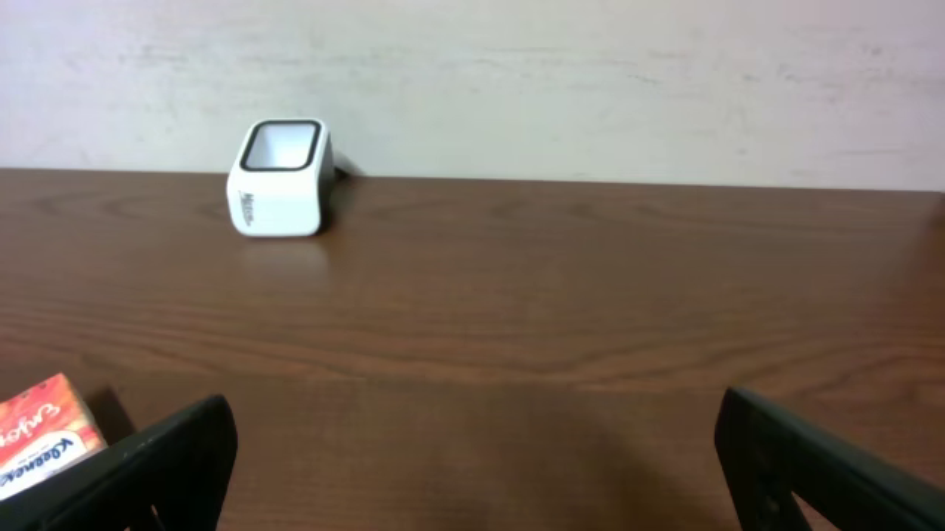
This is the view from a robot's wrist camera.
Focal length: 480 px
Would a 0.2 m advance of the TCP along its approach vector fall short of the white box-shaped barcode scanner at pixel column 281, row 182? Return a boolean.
True
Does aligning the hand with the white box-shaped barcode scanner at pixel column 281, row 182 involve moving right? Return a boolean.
False
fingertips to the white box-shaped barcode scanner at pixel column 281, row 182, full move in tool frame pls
0.178 m to the left, 0.045 m down, 0.366 m forward
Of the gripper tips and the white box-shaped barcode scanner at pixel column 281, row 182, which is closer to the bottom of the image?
The gripper tips
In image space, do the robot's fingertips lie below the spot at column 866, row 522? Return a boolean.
False
